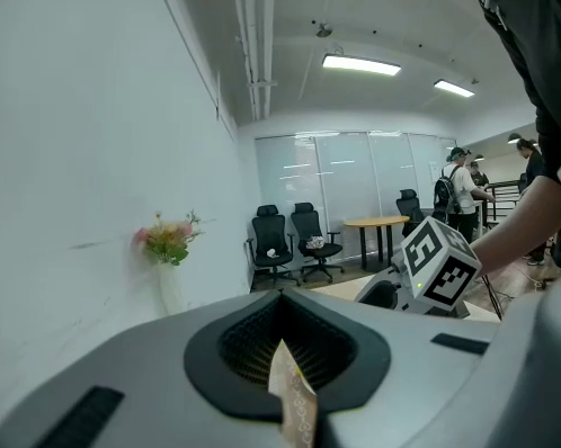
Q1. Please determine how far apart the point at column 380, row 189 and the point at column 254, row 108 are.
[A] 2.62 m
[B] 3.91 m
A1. [A]

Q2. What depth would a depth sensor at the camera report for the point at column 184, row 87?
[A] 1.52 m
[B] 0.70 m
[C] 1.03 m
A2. [B]

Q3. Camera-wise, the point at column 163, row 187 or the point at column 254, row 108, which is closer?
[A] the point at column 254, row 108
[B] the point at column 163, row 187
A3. [B]

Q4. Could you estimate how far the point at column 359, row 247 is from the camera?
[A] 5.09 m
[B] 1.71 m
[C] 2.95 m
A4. [C]

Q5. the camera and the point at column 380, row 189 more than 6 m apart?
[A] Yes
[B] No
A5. [B]

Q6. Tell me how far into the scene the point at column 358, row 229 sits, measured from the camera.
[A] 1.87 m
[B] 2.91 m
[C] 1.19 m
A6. [B]

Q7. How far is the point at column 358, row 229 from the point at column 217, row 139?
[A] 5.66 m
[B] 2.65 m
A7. [B]

